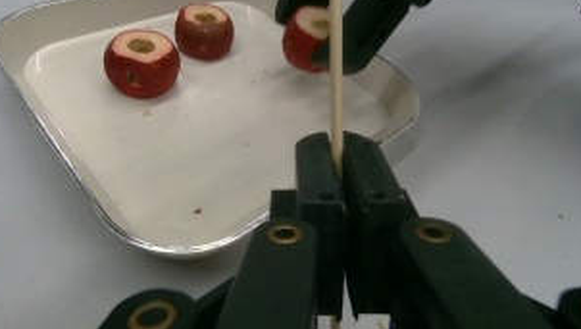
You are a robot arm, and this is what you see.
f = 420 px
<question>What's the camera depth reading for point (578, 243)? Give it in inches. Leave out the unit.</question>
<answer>7.0</answer>
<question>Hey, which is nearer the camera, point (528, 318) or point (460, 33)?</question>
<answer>point (528, 318)</answer>
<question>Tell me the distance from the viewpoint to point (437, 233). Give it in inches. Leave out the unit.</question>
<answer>2.8</answer>
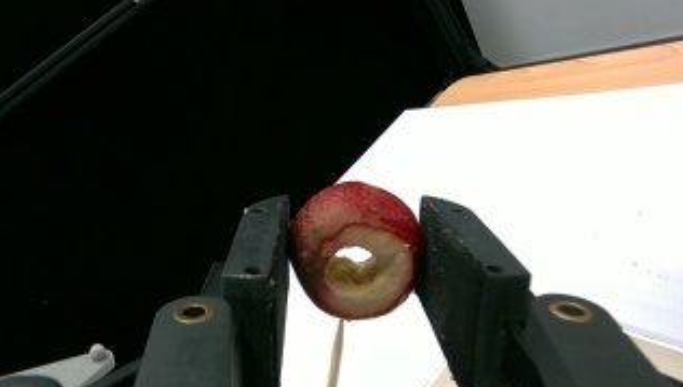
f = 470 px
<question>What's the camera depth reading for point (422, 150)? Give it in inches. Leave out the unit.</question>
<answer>21.3</answer>
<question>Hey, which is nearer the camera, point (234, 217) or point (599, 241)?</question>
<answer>point (599, 241)</answer>
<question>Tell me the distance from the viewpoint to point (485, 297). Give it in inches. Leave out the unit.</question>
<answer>2.8</answer>
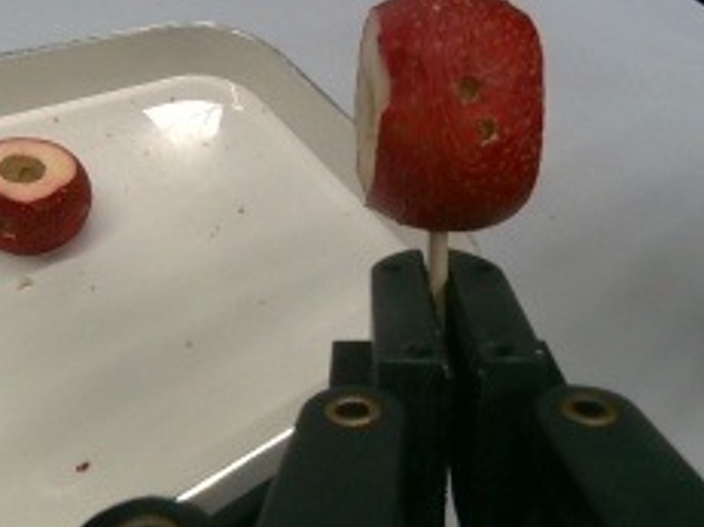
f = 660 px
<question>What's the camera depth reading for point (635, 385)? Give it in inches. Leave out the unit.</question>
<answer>7.8</answer>
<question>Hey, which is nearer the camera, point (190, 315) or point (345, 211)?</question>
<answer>point (190, 315)</answer>
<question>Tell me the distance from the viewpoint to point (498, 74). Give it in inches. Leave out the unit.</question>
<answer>3.1</answer>
